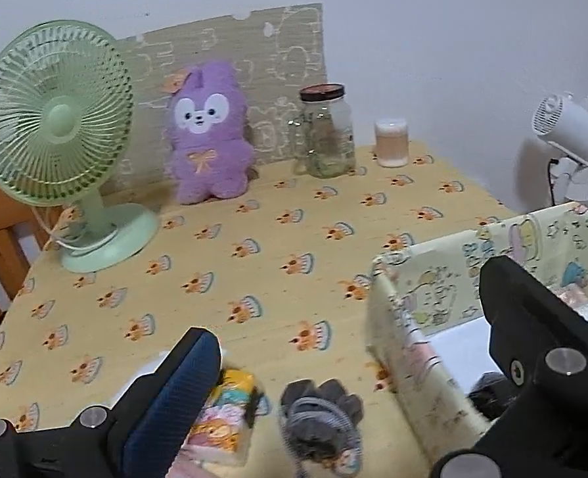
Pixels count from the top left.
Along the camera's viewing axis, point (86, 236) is 552mm out.
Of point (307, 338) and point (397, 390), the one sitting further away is point (307, 338).
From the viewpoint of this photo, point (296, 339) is 359mm away.
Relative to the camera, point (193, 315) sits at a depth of 412mm.
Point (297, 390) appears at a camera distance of 270mm.
